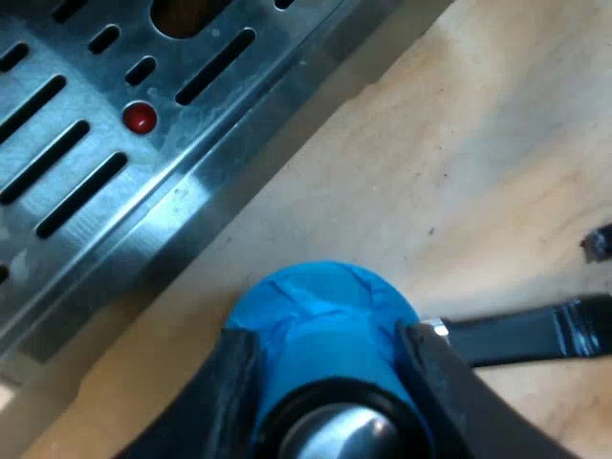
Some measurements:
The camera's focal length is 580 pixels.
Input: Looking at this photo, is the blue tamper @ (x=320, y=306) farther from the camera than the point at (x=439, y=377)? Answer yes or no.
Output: Yes
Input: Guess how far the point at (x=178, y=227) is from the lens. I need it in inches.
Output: 7.4
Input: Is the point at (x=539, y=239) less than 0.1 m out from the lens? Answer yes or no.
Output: No
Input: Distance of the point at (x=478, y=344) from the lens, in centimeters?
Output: 22.5
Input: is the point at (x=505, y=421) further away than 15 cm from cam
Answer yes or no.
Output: No
